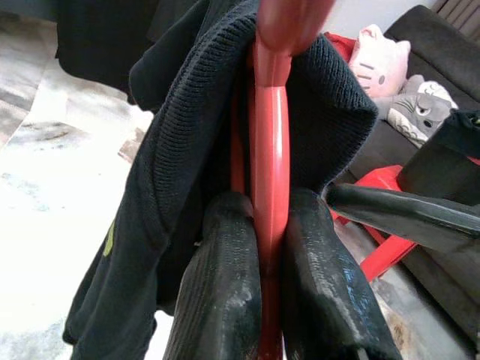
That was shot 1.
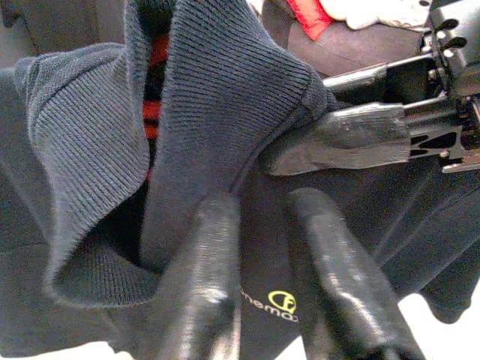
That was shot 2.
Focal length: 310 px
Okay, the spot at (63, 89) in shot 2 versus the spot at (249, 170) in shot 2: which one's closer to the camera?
The spot at (63, 89) in shot 2.
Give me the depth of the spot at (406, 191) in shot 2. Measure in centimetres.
14.1 cm.
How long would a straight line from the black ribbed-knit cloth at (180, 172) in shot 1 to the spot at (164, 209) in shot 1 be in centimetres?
1.3 cm.
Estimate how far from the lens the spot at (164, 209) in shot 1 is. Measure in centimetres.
9.3 cm.
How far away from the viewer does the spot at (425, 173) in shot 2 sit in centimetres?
14.5 cm.
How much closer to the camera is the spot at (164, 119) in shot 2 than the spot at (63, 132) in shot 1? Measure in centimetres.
95.5 cm.
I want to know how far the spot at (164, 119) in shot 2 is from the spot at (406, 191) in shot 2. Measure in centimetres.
11.4 cm.
